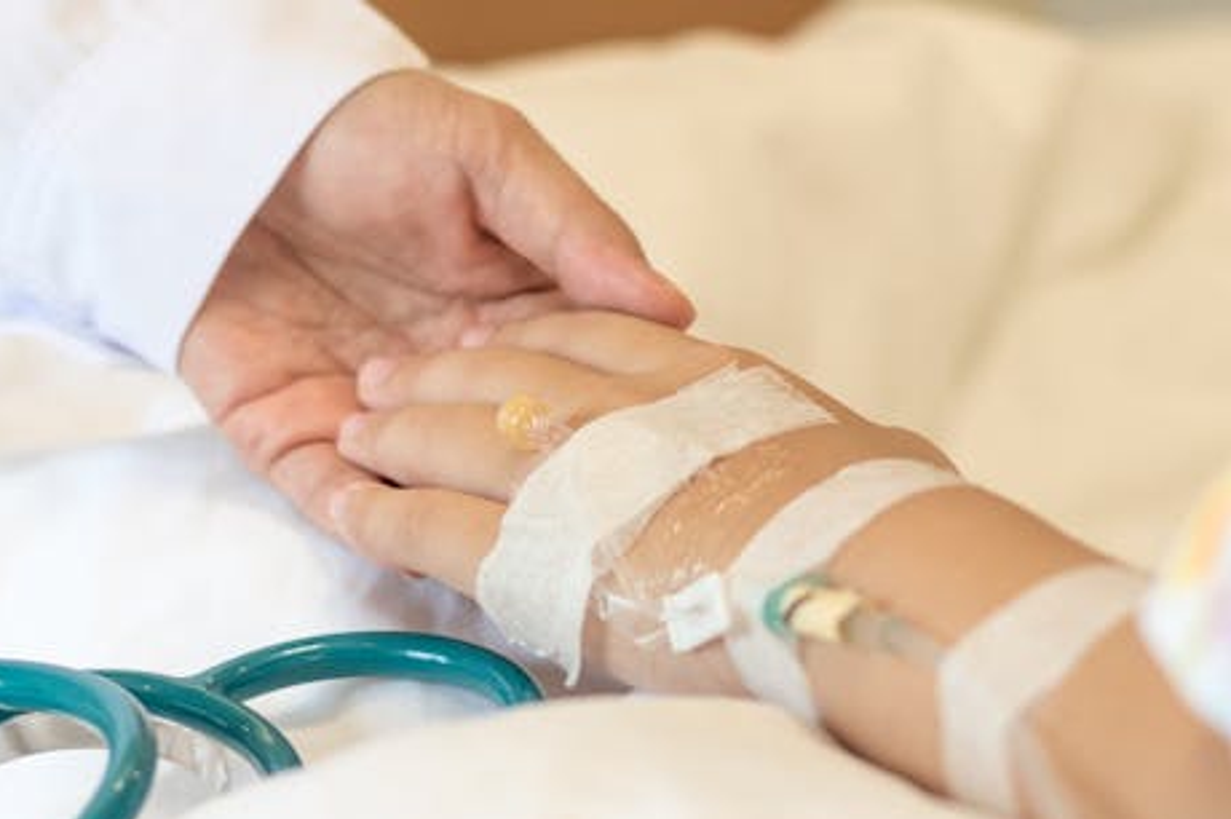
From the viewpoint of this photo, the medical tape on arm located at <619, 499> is 78.1 cm away.
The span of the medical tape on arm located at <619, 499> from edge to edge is 2.4 cm.
